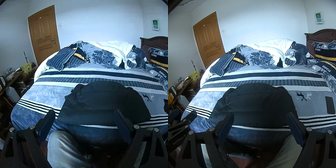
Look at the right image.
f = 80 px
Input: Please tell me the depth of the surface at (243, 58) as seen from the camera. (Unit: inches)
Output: 47.8 in
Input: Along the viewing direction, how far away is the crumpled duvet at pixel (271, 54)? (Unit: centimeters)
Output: 102.8 cm
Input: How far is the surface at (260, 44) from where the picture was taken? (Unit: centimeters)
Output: 119.4 cm
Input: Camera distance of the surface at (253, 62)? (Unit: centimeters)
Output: 115.7 cm
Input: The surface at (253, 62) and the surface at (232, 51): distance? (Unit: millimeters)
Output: 456 mm
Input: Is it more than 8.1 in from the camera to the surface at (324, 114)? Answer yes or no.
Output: yes
